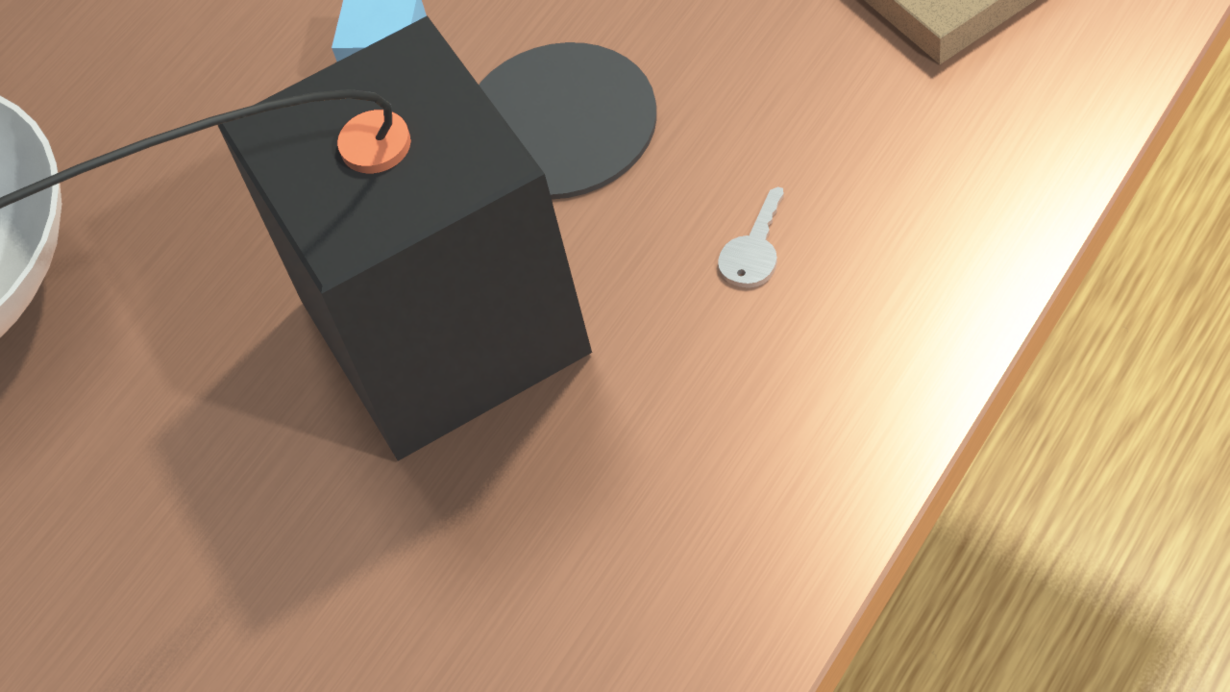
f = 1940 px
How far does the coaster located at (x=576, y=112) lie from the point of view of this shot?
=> 987 mm.
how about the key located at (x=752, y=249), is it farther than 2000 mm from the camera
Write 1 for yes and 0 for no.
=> 0
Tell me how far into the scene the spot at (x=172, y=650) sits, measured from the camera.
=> 854 mm.
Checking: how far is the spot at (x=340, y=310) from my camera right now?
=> 792 mm.
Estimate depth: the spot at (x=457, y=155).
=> 805 mm.
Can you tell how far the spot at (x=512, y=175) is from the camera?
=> 795 mm.
